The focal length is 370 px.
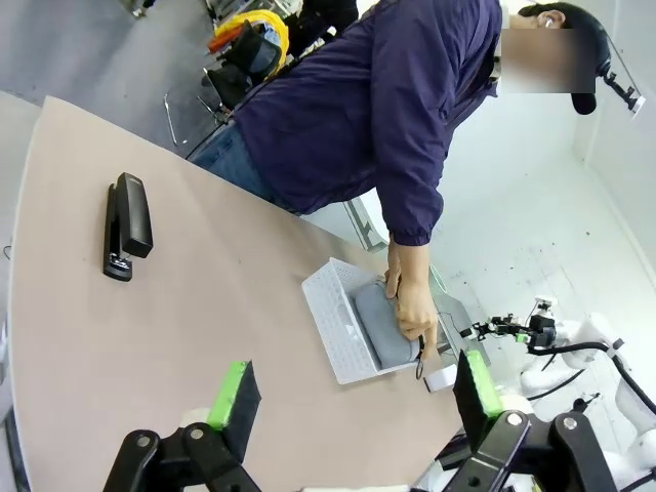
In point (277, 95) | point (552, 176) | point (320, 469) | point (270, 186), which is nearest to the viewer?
point (320, 469)

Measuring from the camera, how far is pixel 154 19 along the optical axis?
7.274 feet

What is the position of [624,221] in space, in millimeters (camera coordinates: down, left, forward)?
(-436, -2881, 2881)

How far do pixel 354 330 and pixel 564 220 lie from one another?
3.506 m

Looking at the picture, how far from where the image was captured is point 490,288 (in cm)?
351.0

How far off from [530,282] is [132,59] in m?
3.780

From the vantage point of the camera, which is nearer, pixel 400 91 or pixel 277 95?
pixel 400 91

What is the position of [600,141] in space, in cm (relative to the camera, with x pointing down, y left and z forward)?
(-112.5, -240.7, 263.3)

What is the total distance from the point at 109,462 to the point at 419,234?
565mm

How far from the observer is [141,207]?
1.136 ft

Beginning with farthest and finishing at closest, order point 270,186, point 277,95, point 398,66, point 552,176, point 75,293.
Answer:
1. point 552,176
2. point 270,186
3. point 277,95
4. point 398,66
5. point 75,293

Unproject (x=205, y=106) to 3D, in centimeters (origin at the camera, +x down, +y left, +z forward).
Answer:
(-108.6, 88.4, 225.7)

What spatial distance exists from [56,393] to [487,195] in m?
3.968

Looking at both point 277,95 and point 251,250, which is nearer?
point 251,250

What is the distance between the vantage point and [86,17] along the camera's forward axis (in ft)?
4.924

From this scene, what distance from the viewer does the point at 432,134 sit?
1.923 ft

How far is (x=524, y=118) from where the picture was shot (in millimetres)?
2673

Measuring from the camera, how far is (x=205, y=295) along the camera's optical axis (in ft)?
1.441

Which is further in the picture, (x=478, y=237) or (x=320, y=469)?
(x=478, y=237)

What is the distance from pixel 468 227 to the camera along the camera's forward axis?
371.8 centimetres

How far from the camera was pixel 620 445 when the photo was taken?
2.470 m

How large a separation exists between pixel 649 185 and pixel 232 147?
10.805 ft

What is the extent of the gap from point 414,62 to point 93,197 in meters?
0.516
